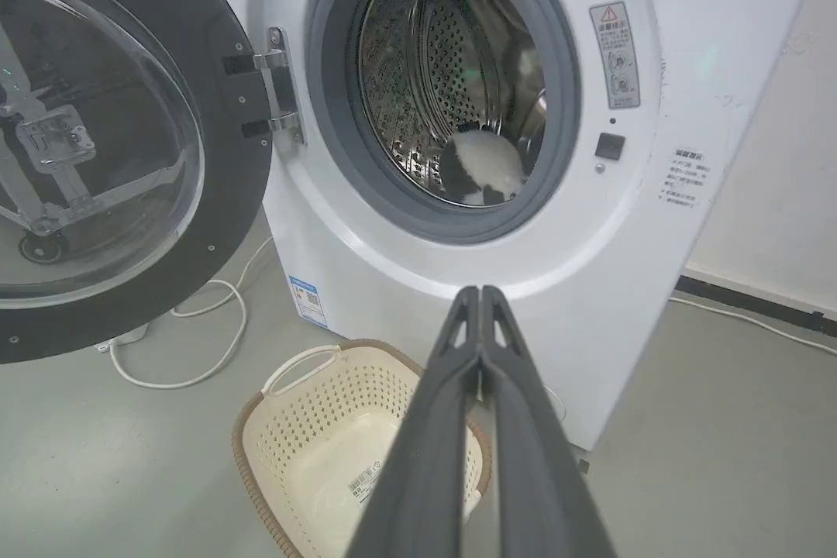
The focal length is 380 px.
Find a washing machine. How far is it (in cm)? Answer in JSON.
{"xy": [470, 142], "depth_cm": 65.6}
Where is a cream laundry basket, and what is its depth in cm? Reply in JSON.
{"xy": [315, 427], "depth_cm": 59.3}
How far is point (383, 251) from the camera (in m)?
0.577
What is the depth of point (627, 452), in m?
0.616
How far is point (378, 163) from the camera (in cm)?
56.0
